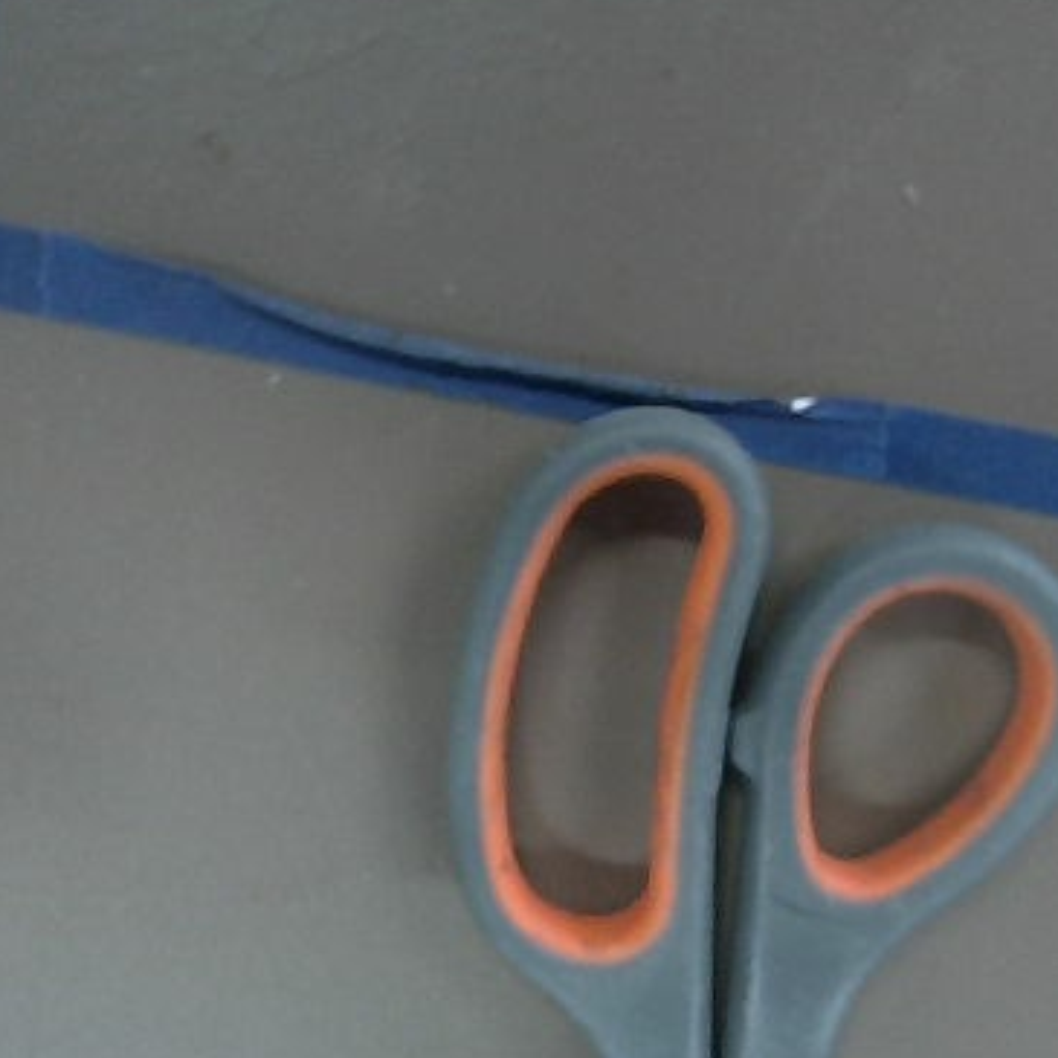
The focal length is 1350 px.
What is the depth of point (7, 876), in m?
0.175
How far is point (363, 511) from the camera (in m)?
0.168
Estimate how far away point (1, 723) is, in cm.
17.1
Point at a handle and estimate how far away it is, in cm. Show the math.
Pixel: (630, 972)
Edges: (449, 789), (714, 816)
Size in the image = √((714 − 449)² + (816 − 789)²) = 266 px
Physical size ≈ 3.4 cm
Distance from the camera = focal length × physical size / size in the image = 1350 × 3.4 / 266 = 17.3 cm
